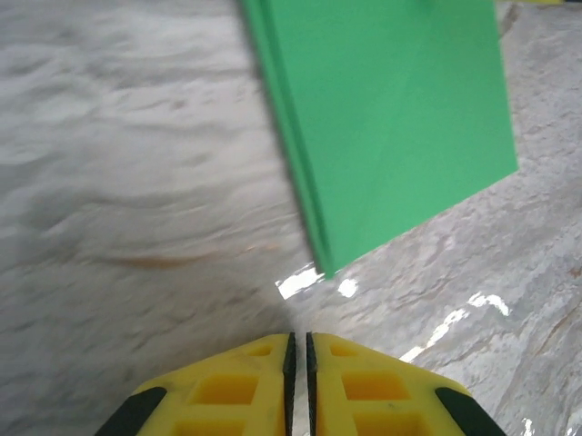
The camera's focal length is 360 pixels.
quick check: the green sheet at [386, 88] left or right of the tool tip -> Right.
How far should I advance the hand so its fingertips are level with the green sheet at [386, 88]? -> 0.040 meters.
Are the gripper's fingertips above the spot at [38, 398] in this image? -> Yes.
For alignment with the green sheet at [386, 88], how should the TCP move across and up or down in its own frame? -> 0.024 meters to the right / 0.061 meters up.
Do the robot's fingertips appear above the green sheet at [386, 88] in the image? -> No.
